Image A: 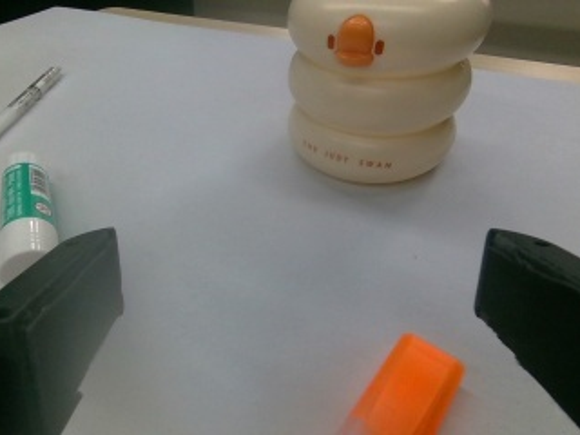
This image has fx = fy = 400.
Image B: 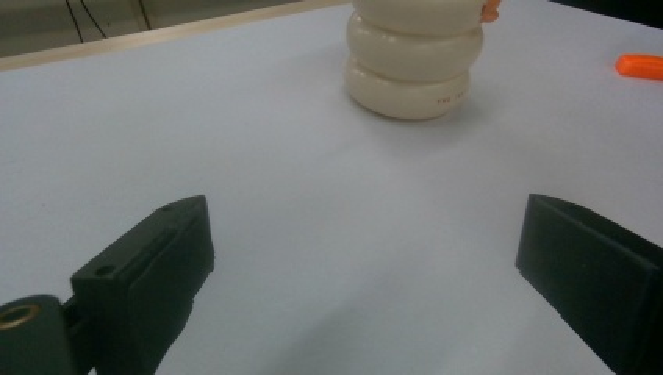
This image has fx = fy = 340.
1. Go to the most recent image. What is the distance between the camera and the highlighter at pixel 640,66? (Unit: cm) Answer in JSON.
{"value_cm": 33.2}
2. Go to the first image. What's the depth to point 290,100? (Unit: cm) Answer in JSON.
{"value_cm": 32.4}
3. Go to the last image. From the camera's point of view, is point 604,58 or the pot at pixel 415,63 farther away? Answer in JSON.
{"value": "point 604,58"}
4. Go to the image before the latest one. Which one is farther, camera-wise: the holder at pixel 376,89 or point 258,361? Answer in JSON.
{"value": "holder at pixel 376,89"}
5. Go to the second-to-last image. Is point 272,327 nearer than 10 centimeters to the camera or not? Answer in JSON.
{"value": false}
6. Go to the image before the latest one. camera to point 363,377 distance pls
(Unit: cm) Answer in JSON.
{"value_cm": 15.0}
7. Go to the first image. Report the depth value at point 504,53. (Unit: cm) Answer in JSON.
{"value_cm": 131.4}
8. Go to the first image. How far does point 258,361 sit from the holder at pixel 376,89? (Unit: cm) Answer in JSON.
{"value_cm": 13.6}
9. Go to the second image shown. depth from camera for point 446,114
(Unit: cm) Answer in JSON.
{"value_cm": 27.5}
